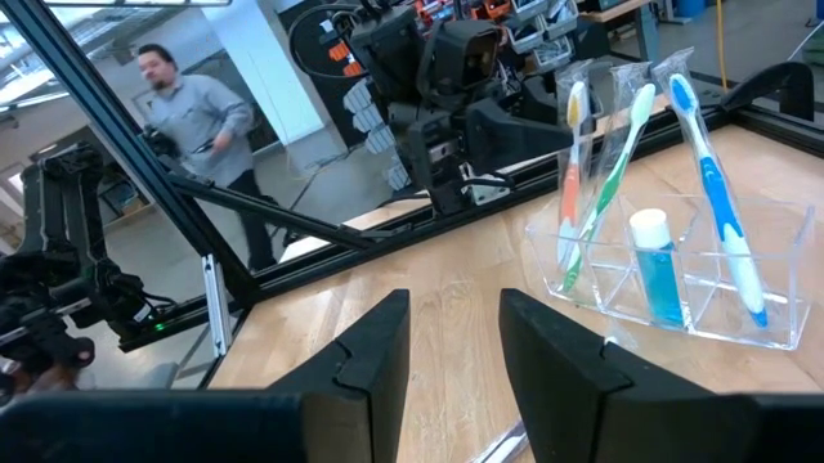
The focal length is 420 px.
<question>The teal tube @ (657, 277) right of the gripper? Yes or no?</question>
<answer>Yes.</answer>
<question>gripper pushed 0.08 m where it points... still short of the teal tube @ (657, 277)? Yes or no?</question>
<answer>Yes.</answer>
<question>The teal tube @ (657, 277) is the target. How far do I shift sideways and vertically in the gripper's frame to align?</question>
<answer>Right: 0.164 m; down: 0.077 m.</answer>
